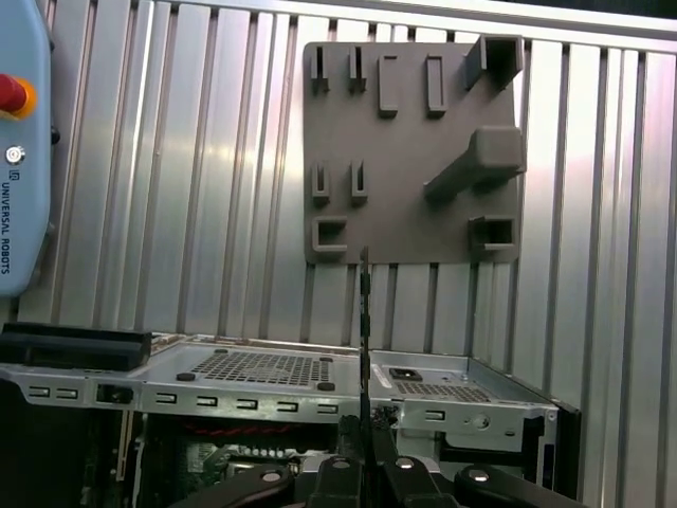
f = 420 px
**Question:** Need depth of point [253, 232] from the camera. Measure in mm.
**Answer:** 403

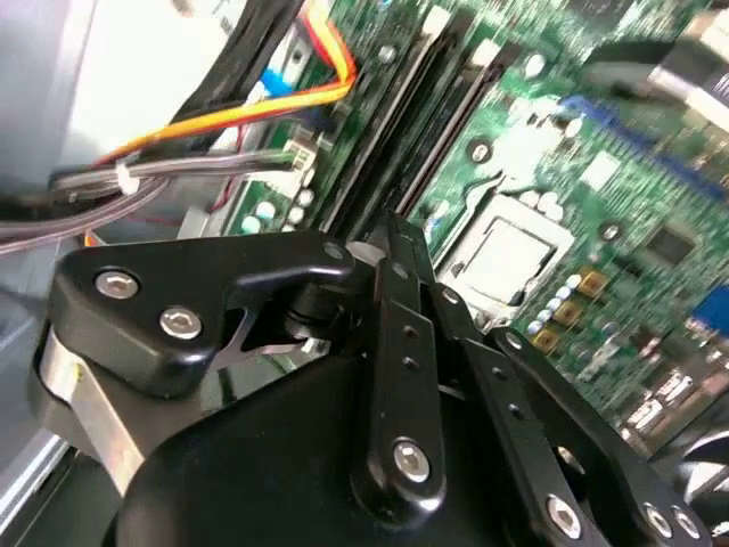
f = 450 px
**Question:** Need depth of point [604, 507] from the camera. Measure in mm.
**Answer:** 87

